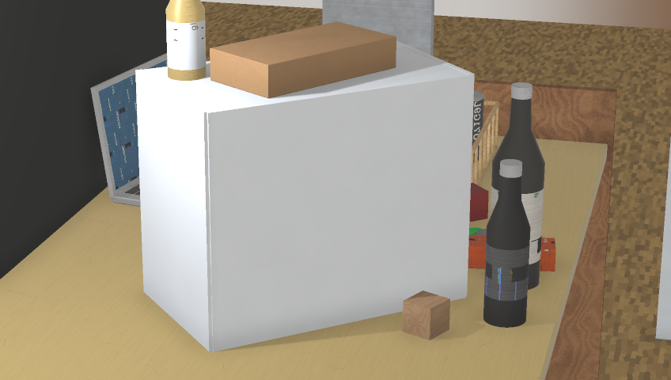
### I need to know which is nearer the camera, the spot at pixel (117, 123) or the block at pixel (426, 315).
The block at pixel (426, 315).

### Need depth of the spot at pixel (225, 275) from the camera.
2.15 m.

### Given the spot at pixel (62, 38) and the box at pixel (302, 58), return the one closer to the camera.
The box at pixel (302, 58).

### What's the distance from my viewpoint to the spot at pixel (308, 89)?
2.17 m.

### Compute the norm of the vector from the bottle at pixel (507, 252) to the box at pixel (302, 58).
0.39 m.

